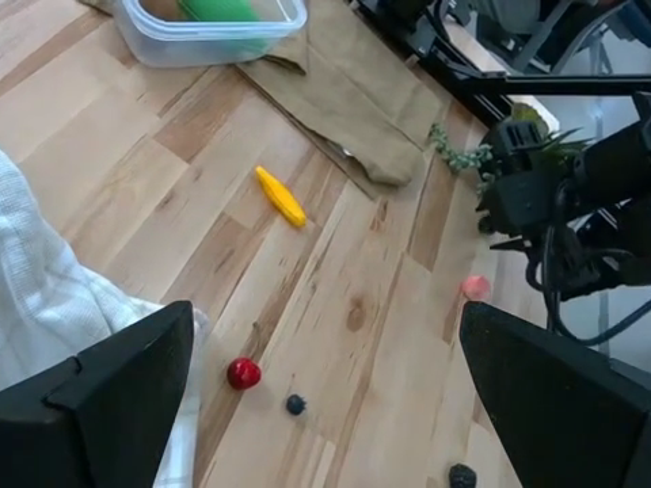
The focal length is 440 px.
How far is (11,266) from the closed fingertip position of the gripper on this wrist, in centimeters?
19.8

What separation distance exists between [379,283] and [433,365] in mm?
95

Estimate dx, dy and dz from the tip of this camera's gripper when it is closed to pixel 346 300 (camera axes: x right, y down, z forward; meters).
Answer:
(0.016, 0.032, 0.296)

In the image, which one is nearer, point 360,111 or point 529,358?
point 529,358

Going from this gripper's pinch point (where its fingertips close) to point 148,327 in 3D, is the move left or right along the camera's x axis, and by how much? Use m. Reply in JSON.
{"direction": "left", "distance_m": 0.038}

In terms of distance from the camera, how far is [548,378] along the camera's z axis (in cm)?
7.9

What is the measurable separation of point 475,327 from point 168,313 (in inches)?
2.73

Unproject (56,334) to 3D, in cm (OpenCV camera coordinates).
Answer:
(-14.7, 4.9, 22.8)

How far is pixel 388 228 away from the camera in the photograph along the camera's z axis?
47.2 cm

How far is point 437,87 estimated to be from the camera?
0.631 meters

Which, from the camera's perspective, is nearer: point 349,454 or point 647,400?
point 647,400

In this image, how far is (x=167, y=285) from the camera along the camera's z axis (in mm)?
321

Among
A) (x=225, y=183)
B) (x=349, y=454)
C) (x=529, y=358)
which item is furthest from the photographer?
(x=225, y=183)

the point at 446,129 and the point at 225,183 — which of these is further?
the point at 446,129

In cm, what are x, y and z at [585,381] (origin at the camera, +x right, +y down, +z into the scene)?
(4.1, 2.2, 7.1)

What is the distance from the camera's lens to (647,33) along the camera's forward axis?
346.2cm

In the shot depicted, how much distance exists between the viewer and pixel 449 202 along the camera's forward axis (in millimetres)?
547

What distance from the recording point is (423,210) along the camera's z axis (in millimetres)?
514

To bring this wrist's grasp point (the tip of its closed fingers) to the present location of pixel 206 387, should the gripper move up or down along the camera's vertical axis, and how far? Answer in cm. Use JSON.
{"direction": "down", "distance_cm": 8.3}

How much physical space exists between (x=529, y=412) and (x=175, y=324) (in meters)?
0.071

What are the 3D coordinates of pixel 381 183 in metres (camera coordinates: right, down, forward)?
(0.061, -0.067, 0.491)

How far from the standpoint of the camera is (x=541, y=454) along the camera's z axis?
0.266ft

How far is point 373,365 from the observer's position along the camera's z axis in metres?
0.395

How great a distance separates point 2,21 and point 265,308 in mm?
306

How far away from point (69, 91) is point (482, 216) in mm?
473

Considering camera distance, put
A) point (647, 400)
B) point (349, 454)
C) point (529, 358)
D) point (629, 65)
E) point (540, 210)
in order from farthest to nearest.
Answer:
1. point (629, 65)
2. point (540, 210)
3. point (349, 454)
4. point (529, 358)
5. point (647, 400)

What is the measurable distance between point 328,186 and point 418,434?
247 millimetres
